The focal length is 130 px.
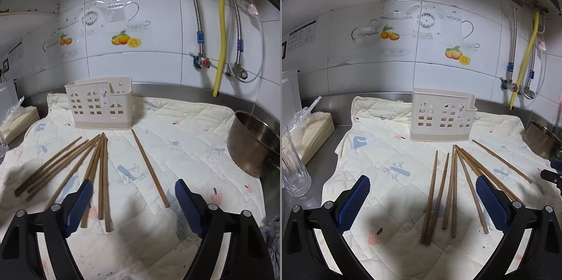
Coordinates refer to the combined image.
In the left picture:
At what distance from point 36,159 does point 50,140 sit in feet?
0.28

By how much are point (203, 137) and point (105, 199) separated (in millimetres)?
298

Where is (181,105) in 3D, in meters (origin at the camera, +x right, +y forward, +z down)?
(0.136, 0.408, -0.114)

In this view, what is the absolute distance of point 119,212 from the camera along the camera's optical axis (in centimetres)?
17.8

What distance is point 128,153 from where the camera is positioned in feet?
0.96

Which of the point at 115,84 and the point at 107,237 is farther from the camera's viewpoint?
the point at 115,84

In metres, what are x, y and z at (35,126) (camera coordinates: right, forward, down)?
(-0.395, 0.387, -0.056)

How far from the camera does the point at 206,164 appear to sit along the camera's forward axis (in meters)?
0.26

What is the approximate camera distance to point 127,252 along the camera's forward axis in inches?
4.90

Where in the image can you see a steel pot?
[258,144]

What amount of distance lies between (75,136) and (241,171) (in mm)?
446

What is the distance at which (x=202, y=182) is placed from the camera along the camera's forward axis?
0.22 metres

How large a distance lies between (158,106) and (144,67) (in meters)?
0.14

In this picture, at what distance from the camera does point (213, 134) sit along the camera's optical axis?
0.36m

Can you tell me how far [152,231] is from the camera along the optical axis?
152 millimetres

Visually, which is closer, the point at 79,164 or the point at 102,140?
the point at 79,164

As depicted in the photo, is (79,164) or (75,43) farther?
(75,43)

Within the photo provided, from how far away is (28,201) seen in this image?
16.8 centimetres
